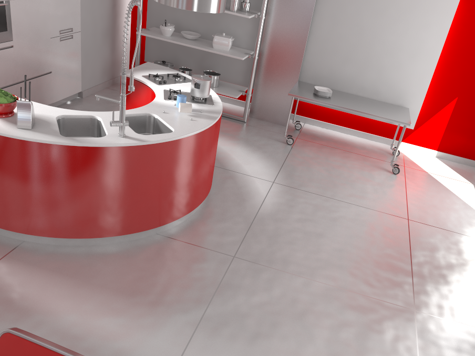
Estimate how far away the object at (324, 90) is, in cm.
602.0
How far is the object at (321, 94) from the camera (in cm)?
604.0
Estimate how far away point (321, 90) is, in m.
6.015
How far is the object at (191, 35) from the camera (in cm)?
631.4
